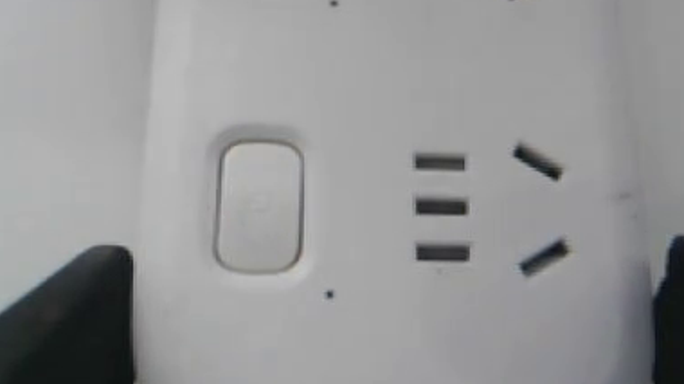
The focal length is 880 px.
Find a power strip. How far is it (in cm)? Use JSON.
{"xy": [395, 271], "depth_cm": 11.7}
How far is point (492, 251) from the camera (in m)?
0.120
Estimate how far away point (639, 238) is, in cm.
12.5
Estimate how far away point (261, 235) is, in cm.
11.7
